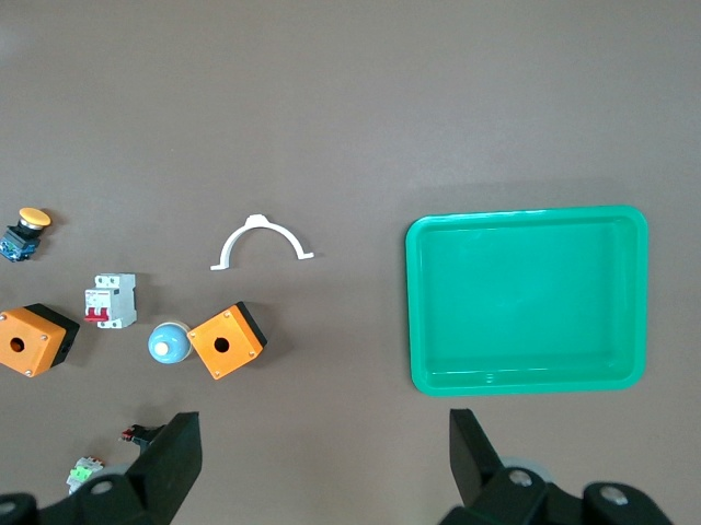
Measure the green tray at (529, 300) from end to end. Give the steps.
Actual span ≈ 33.0 cm
Edges: (409, 306), (645, 296)
Span in the image = √((645 - 409)² + (306 - 296)²) = 236 px
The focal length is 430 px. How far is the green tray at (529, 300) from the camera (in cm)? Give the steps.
Depth = focal length · actual span / span in the image = 430 · 33.0 / 236 = 60.1 cm
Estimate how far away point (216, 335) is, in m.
0.582
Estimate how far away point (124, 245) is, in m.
0.640
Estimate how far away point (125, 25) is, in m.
0.602
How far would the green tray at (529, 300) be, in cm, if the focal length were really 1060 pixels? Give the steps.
Depth = focal length · actual span / span in the image = 1060 · 33.0 / 236 = 148.2 cm
